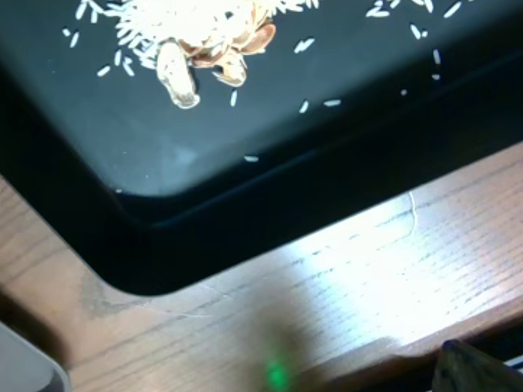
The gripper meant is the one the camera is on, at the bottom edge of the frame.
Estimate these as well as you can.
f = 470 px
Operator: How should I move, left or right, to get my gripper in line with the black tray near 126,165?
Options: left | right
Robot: left
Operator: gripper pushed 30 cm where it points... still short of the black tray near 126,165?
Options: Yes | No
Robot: No
